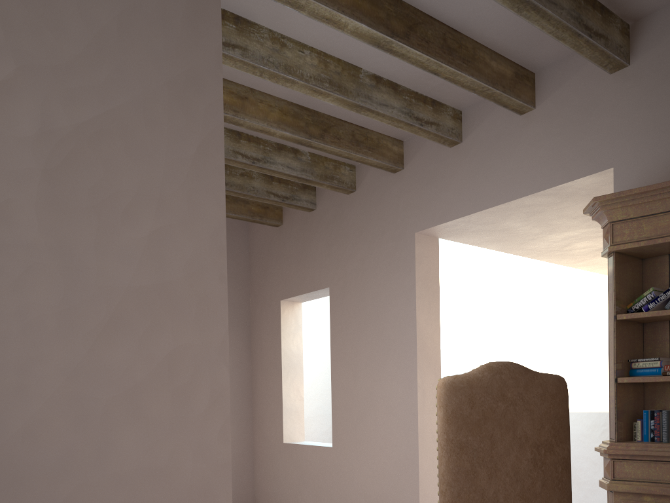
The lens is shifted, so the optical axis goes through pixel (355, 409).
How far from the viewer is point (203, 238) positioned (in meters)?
0.79

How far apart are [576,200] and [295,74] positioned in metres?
1.73

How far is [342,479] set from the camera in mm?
4807

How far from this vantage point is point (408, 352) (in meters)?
4.17

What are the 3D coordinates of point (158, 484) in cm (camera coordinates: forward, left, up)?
(76, 25, -10)

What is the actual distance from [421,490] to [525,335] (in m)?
3.42

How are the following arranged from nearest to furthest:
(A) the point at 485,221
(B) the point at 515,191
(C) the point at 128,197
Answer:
(C) the point at 128,197
(B) the point at 515,191
(A) the point at 485,221

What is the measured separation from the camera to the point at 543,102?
3276 millimetres

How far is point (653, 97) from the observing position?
2.81 metres

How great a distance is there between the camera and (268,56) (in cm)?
287

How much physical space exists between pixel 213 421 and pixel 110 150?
1.17 ft

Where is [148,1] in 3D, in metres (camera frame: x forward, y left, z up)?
(0.75, 0.26, 0.51)

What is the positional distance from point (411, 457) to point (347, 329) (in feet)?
3.92

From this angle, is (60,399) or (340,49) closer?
(60,399)

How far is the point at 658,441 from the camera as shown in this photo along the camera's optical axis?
263cm

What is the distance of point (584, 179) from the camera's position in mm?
3136

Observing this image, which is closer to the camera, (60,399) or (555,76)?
(60,399)

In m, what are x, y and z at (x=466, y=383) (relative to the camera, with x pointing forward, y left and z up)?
(2.17, -0.41, 0.10)

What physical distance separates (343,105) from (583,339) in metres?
4.04

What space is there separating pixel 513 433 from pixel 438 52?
1.93 m

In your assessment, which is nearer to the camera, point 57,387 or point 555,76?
point 57,387

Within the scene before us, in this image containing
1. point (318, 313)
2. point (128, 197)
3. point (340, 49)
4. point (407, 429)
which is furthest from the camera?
point (318, 313)

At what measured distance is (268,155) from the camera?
4.09 m
